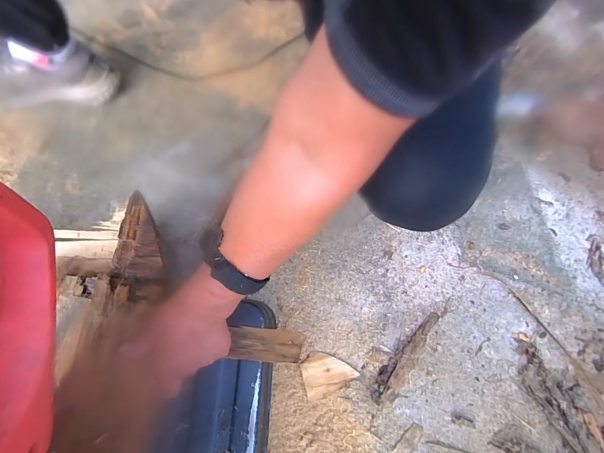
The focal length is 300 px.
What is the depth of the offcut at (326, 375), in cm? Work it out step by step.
Edge pixels: (307, 399), (356, 370)
Actual size ≈ 8.5 cm
Size in pixels = √((356 − 307)² + (399 − 370)²) = 57 px
Distance = focal length × actual size ÷ size in pixels = 300 × 8.5 ÷ 57 = 44.7 cm
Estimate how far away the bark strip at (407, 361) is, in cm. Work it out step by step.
Edge pixels: (431, 312), (376, 403)
Actual size ≈ 16.1 cm
Size in pixels = √((431 − 376)² + (403 − 312)²) = 106 px
Distance = focal length × actual size ÷ size in pixels = 300 × 16.1 ÷ 106 = 45.6 cm
